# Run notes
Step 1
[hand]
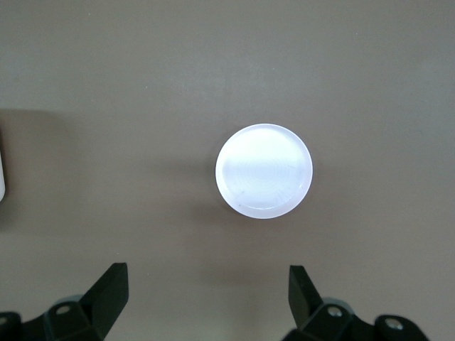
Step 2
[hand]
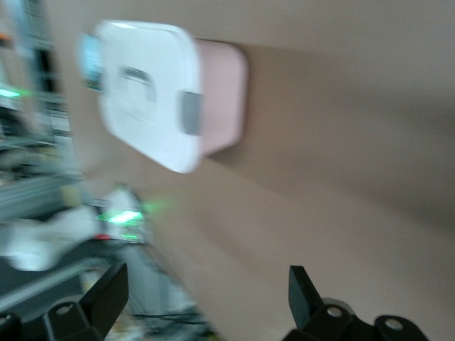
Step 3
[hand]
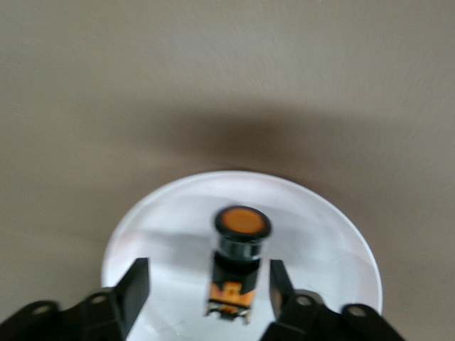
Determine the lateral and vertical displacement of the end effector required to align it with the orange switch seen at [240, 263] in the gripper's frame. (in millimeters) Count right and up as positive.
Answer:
17, 11
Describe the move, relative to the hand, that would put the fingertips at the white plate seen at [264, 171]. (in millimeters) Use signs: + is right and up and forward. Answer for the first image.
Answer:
82, 16, 377
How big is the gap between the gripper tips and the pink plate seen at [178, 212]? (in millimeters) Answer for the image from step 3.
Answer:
42
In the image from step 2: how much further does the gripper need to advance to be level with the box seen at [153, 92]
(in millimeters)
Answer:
307
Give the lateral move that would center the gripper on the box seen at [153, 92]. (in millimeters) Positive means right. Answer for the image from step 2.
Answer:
-111
